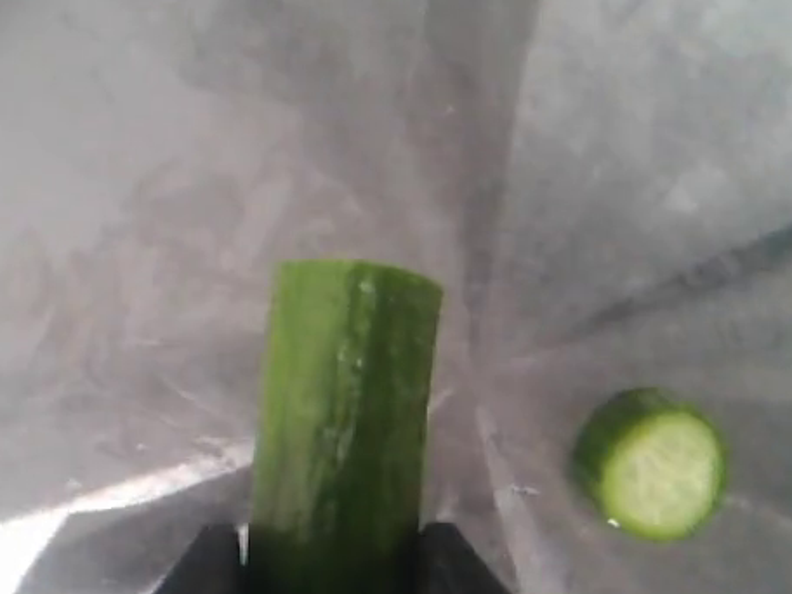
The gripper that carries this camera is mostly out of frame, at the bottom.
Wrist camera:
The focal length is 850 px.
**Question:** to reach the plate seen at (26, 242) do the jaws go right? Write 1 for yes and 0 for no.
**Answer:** 0

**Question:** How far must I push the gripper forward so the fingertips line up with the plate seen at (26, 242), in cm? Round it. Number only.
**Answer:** 5

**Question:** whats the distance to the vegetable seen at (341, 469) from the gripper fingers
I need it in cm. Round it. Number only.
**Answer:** 2

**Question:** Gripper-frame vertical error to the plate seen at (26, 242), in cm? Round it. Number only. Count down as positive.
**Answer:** -4

